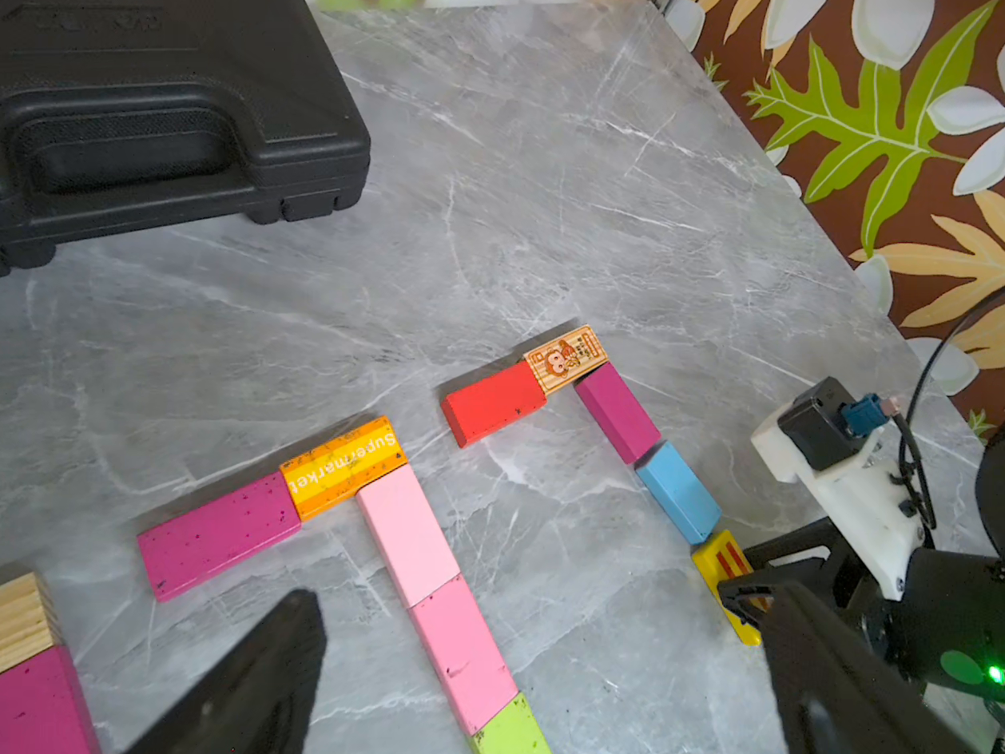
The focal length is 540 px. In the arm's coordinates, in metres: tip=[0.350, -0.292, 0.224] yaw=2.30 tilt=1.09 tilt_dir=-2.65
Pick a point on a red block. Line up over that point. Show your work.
Red block: at (494, 404)
Spot straight below the gripper: (364, 661)
Offset right in the picture ≈ 0.053 m
Offset up in the picture ≈ 0.126 m
Picture right, in the arm's axes = (cos(yaw), sin(yaw)) = (cos(2.30), sin(2.30)) = (-0.666, 0.746)
Picture up, in the arm's axes = (-sin(yaw), cos(yaw)) = (-0.746, -0.666)
Move = offset right × picture right + offset up × picture up = 0.053 × (-0.666, 0.746) + 0.126 × (-0.746, -0.666) = (-0.129, -0.044) m
New position = tip + move = (0.350, -0.292) + (-0.129, -0.044) = (0.221, -0.336) m
Distance to move = √((-0.129)² + (-0.044)²) = 0.136 m
Lined up already (within 0.02 m)? 0.136 ≥ 0.02, so no
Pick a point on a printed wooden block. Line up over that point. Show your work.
Printed wooden block: at (565, 359)
Spot straight below the gripper: (364, 661)
Offset right in the picture ≈ 0.102 m
Offset up in the picture ≈ 0.164 m
Picture right, in the arm's axes = (cos(yaw), sin(yaw)) = (cos(2.30), sin(2.30)) = (-0.666, 0.746)
Picture up, in the arm's axes = (-sin(yaw), cos(yaw)) = (-0.746, -0.666)
Move = offset right × picture right + offset up × picture up = 0.102 × (-0.666, 0.746) + 0.164 × (-0.746, -0.666) = (-0.190, -0.033) m
New position = tip + move = (0.350, -0.292) + (-0.190, -0.033) = (0.160, -0.325) m
Distance to move = √((-0.190)² + (-0.033)²) = 0.193 m
Lined up already (within 0.02 m)? 0.193 ≥ 0.02, so no
